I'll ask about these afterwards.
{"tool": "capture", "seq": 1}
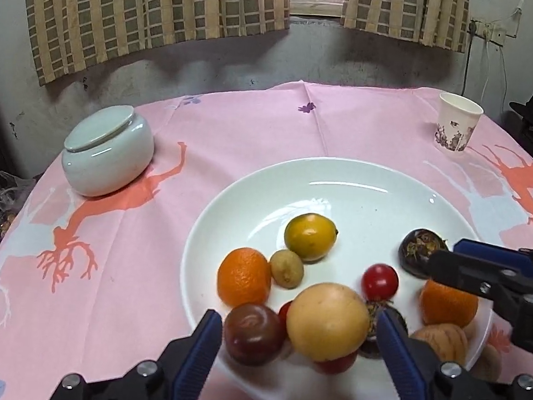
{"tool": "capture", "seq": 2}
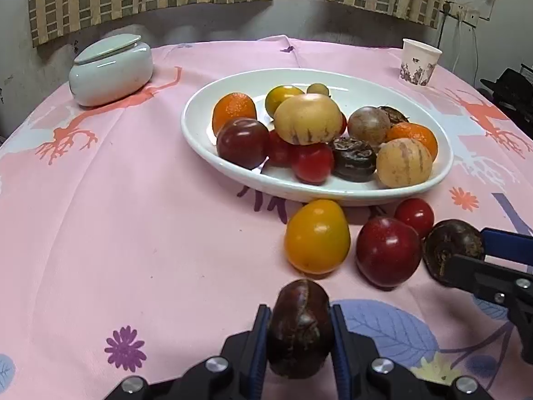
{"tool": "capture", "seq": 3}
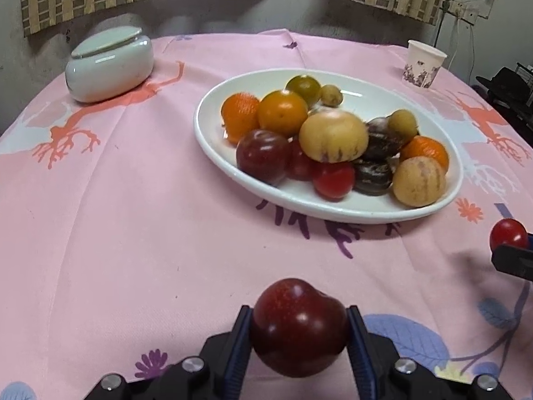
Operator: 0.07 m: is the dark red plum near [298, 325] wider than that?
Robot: no
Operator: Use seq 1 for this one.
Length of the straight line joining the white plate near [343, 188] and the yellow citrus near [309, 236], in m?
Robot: Best guess: 0.101 m.
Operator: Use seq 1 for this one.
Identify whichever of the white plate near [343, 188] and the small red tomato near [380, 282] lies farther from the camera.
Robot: Farther: the white plate
